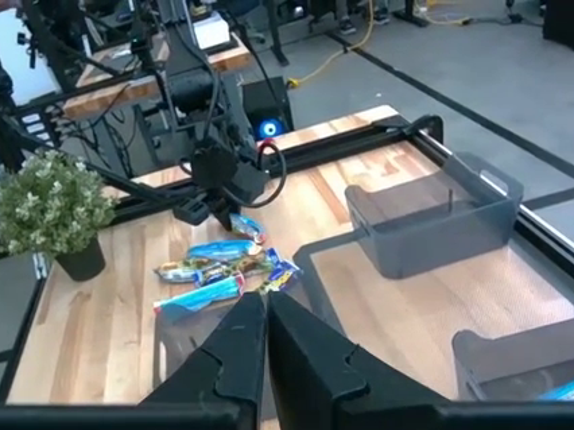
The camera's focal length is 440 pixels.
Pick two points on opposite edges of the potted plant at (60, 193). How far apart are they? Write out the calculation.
Physical size ~ 15.9 cm
Edge pixels: (39, 252), (74, 157)
Size in the image = sqrt((74 - 39)**2 + (252 - 157)**2) = 101 px
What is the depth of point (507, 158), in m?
2.146
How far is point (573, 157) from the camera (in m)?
2.023
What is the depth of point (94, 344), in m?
0.623
